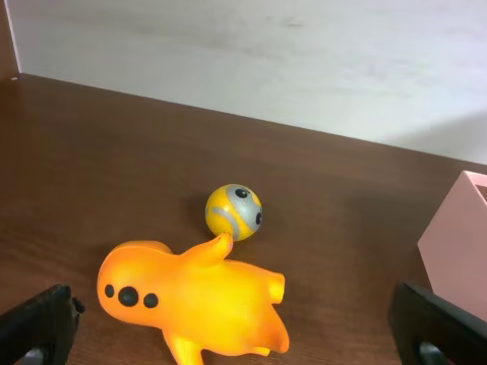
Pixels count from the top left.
vector from the fingertips to the smooth orange animal, camera axes (x right, y down, z forward), in inches?
Answer:
(-0.9, 1.5, 4.7)
How far and in which direction is the ball from the gripper's fingertips? Give it as x, y, z in inches using camera axes x right, y down, z forward.
Answer:
(-0.1, -0.5, 8.3)
